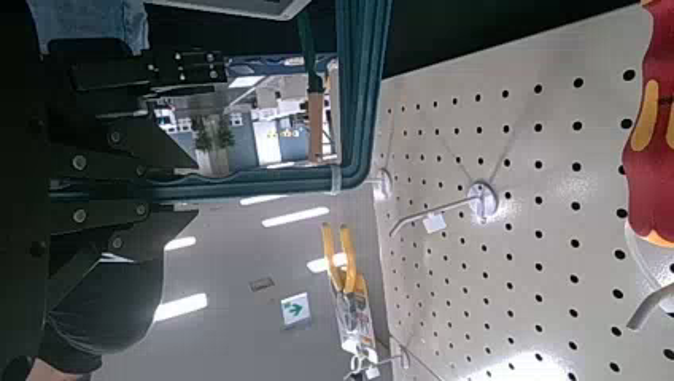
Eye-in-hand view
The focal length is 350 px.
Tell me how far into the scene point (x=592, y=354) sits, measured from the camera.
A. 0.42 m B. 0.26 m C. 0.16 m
B
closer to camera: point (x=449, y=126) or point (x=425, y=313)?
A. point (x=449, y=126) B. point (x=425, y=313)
A
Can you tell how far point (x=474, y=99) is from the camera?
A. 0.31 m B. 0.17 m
A
